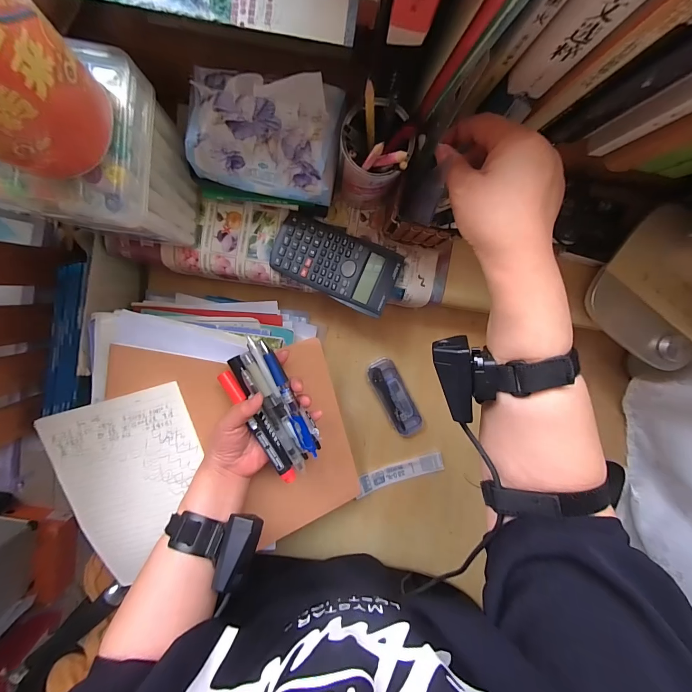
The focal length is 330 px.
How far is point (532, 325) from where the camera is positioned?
0.782ft

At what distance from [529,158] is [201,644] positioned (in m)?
0.46

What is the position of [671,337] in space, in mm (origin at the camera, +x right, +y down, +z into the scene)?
(403, -10, 415)

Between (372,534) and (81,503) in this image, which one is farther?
(372,534)

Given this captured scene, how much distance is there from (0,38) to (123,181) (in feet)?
0.36

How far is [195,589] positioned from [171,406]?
19.5cm

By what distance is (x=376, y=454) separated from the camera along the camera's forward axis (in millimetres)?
551

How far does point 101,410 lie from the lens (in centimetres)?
40.3

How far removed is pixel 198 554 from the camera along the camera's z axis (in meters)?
0.35

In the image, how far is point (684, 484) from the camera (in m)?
0.48

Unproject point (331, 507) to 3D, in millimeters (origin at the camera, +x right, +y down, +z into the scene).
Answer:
(-21, 236, 488)

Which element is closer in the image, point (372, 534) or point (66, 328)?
point (66, 328)

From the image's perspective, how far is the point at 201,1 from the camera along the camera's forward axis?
0.677 feet

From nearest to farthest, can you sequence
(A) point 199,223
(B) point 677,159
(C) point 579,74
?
(C) point 579,74 → (B) point 677,159 → (A) point 199,223

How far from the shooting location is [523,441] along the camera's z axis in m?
0.26

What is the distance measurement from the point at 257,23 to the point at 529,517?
39.8 centimetres

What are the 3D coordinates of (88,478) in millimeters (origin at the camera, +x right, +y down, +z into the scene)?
(-320, 165, 415)

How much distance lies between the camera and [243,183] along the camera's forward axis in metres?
0.34

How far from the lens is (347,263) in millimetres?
407

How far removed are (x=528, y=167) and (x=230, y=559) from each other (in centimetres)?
42.7

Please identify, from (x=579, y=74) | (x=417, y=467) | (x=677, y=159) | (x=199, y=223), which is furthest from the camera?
(x=417, y=467)

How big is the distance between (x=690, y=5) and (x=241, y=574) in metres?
0.52

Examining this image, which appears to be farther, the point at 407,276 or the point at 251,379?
the point at 407,276
